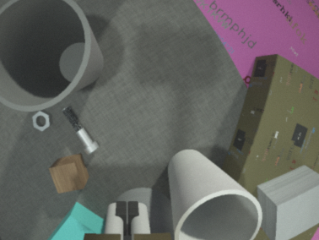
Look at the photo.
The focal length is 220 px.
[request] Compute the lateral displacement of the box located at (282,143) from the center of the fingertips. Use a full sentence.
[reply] The off-center distance of the box located at (282,143) from the gripper centerline is 15.5 cm right.
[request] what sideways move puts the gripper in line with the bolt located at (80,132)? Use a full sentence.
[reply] Compared with the fingertips, the bolt located at (80,132) sits off to the side by 4.7 cm left.
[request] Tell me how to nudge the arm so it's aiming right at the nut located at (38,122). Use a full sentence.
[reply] The horizontal and vertical correction to target the nut located at (38,122) is 9.7 cm left and 5.6 cm up.
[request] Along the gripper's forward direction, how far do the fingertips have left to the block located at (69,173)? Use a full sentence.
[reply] The forward distance from the fingertips along the gripper's axis to the block located at (69,173) is 5.2 cm.
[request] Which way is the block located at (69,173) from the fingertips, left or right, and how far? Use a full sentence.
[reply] The left-right offset of the block located at (69,173) with respect to the end effector is 5.8 cm left.
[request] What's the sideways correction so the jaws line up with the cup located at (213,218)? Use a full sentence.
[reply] Compared with the fingertips, the cup located at (213,218) sits off to the side by 7.9 cm right.
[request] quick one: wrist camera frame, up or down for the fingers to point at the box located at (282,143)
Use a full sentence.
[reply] For pointing at the box located at (282,143), the required shift in the wrist image is up.
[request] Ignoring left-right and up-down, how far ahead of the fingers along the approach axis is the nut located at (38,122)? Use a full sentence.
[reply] Ignoring sideways offset, the nut located at (38,122) is ahead of the fingertips along the gripper's pointing direction by 8.0 cm.
